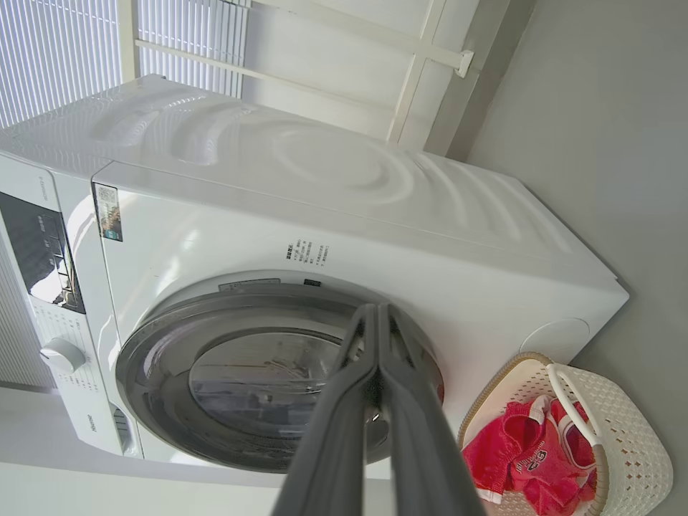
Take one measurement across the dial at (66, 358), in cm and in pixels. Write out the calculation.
Actual span ~ 5.7 cm
Opposite edges: (48, 341), (77, 369)
Apparent span = sqrt((77 - 48)**2 + (369 - 341)**2) = 40 px
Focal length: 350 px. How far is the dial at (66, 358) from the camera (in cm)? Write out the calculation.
Distance from the camera = focal length * actual span / apparent span = 350 * 5.7 / 40 = 49.9 cm
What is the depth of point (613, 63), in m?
0.638
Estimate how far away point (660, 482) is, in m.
0.390
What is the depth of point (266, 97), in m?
1.244
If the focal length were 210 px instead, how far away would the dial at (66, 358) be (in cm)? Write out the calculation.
Distance from the camera = focal length * actual span / apparent span = 210 * 5.7 / 40 = 29.9 cm
